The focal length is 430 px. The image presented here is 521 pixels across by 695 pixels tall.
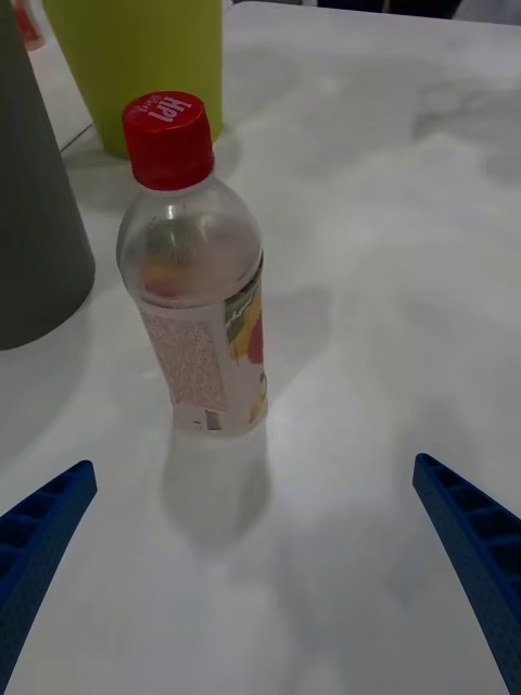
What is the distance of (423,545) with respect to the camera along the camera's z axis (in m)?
0.26

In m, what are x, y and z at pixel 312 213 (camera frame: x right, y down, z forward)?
(0.055, -0.141, 0.441)

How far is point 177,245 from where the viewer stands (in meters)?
0.17

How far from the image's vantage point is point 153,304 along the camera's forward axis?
0.19 m

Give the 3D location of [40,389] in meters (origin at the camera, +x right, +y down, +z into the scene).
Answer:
(-0.170, 0.031, 0.330)

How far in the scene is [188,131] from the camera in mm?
144

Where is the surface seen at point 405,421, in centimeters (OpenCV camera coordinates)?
(10.4, 5.1, 30.2)

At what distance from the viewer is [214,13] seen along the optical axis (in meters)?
0.43

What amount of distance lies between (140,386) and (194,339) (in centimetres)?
14.1

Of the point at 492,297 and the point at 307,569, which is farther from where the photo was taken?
the point at 492,297

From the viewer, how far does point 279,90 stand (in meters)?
0.60

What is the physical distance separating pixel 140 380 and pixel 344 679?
0.23m

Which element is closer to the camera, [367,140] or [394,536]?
[394,536]

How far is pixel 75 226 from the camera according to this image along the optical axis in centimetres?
34.8

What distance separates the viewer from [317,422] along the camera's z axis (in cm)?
30.4

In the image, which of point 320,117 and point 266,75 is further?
point 266,75

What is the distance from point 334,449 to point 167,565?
0.13 m

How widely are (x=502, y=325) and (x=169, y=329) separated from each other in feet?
0.93

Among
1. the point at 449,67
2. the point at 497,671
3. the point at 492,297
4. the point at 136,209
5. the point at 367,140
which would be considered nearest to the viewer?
the point at 136,209

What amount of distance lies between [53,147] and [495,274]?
1.238 ft

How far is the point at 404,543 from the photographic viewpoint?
25.6 centimetres

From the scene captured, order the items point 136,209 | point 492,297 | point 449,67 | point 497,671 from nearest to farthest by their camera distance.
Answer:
point 136,209
point 497,671
point 492,297
point 449,67

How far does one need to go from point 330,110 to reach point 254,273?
47.1 cm
